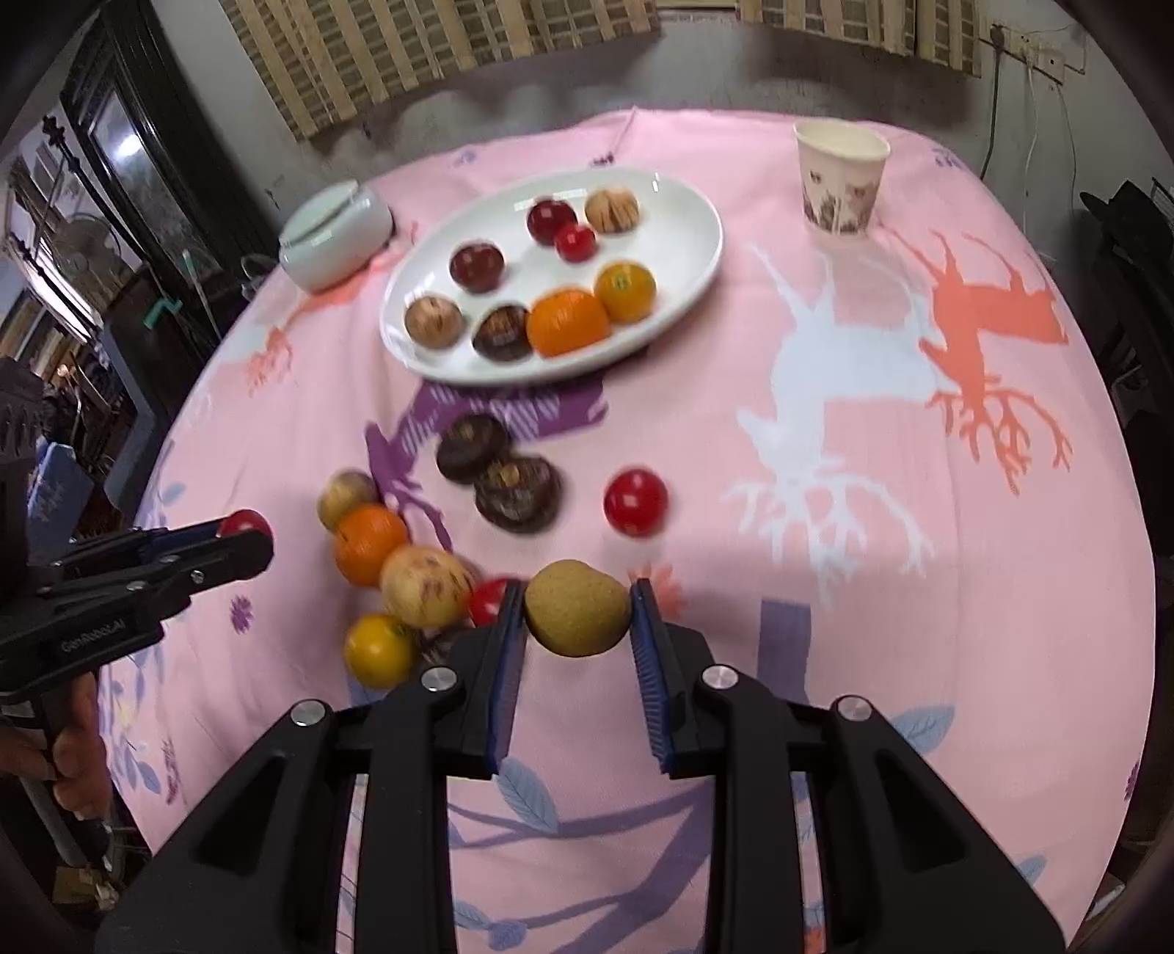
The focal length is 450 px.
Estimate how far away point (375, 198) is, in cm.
39.1
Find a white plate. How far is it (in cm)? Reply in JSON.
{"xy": [674, 240], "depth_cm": 29.6}
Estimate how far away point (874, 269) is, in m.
0.24
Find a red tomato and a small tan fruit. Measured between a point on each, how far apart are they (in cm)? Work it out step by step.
Red tomato: pixel (637, 494), depth ≈ 19.9 cm
Small tan fruit: pixel (577, 610), depth ≈ 11.1 cm
Offset across the image ≈ 3.7 cm
Depth offset = 19.9 - 11.1 = 8.8 cm
Distance = sqrt(offset across the image^2 + depth offset^2) = sqrt(3.7^2 + 8.8^2) = 9.5 cm
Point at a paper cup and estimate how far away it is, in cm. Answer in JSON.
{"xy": [841, 157], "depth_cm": 19.9}
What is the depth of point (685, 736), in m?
0.07
